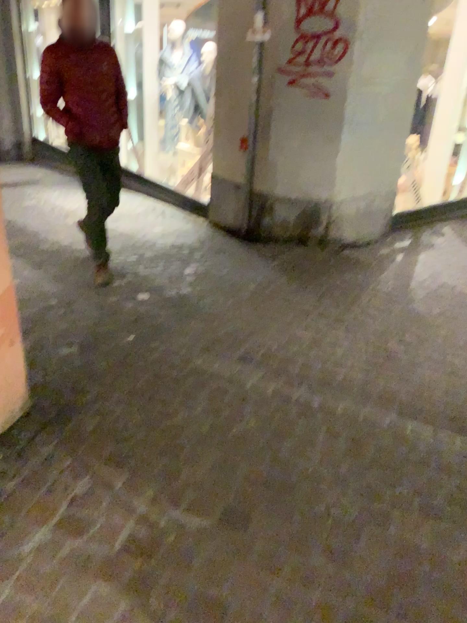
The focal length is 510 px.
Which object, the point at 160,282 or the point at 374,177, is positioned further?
the point at 374,177

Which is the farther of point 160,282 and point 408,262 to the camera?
point 408,262

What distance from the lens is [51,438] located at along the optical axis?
1940 mm

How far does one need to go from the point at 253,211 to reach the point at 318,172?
2.44 feet

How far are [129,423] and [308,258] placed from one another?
2.64 meters

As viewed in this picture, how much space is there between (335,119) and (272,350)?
2.33 metres

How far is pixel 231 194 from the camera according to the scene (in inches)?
195

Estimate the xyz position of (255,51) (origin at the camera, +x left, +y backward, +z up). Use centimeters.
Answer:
(-20, -434, 217)

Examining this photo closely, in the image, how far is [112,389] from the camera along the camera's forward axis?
90.2 inches

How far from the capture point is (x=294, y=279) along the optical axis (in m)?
3.81

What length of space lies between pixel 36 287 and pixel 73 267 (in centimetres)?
45

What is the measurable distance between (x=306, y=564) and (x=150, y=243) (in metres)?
3.45

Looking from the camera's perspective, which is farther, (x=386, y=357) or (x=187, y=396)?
(x=386, y=357)

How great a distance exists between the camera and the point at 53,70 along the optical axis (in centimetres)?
329

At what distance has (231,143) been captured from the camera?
16.1ft

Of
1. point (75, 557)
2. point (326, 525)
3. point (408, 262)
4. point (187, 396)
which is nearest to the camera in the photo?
point (75, 557)

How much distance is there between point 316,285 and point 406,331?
812 millimetres

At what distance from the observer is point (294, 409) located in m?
2.28

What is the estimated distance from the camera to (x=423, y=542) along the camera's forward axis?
1.63 meters

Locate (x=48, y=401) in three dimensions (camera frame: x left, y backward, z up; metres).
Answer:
(0.78, -2.16, -0.41)

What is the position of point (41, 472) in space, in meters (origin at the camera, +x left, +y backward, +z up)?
(0.66, -1.77, -0.58)

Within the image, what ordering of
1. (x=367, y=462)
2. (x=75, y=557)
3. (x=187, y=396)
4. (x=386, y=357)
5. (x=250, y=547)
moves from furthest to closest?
(x=386, y=357), (x=187, y=396), (x=367, y=462), (x=250, y=547), (x=75, y=557)

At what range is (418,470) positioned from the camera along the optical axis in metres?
1.96
